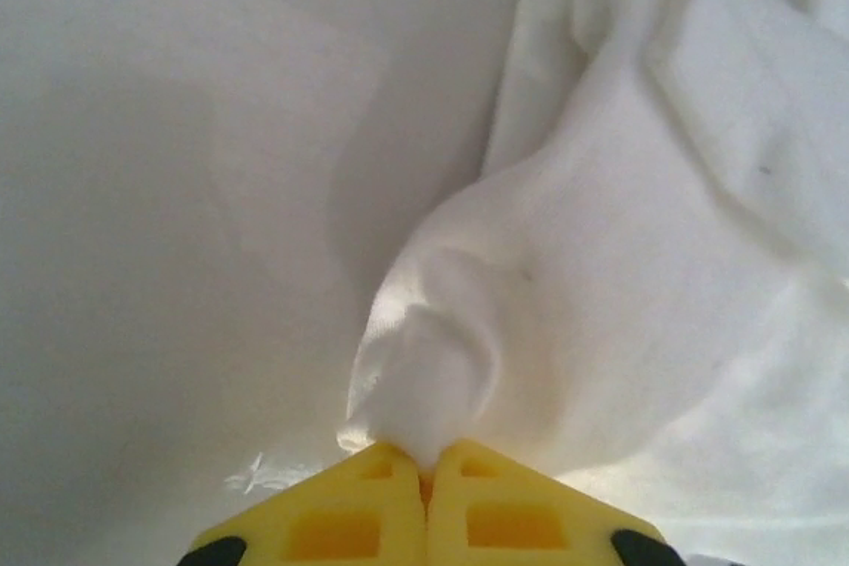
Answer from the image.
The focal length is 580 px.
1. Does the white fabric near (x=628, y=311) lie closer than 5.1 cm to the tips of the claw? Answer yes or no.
yes
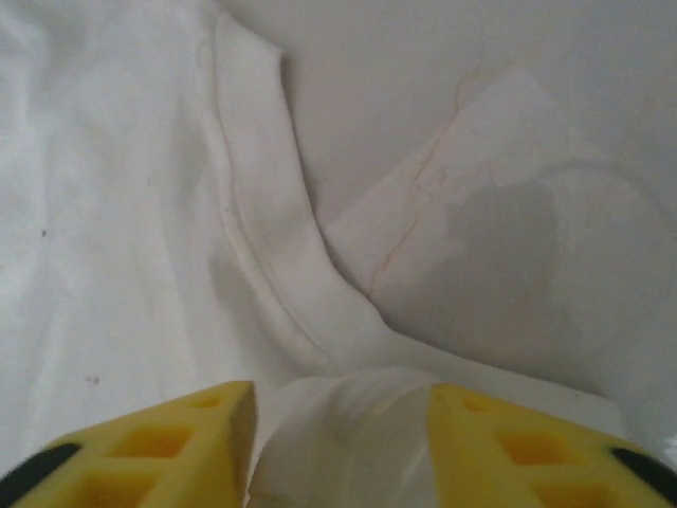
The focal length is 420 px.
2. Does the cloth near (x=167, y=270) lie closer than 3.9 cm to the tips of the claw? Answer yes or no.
no
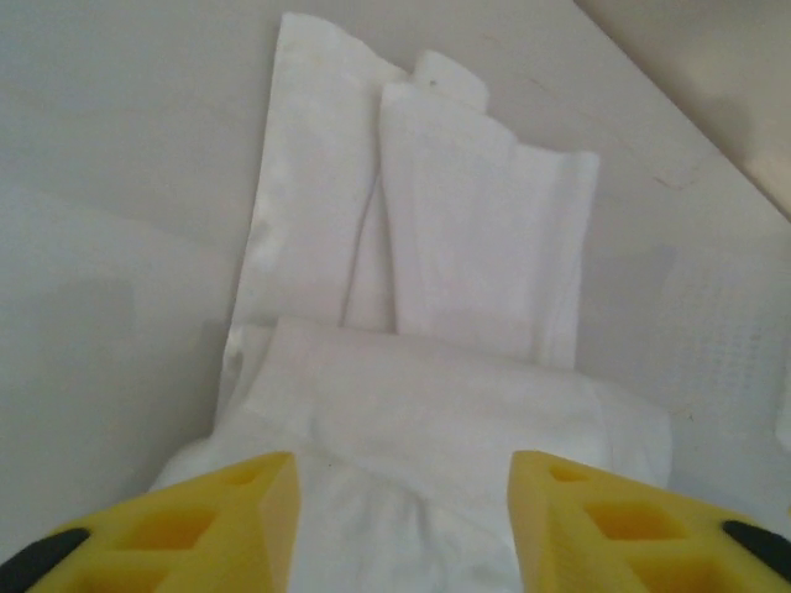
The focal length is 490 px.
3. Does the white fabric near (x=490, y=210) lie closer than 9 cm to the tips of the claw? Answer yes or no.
no
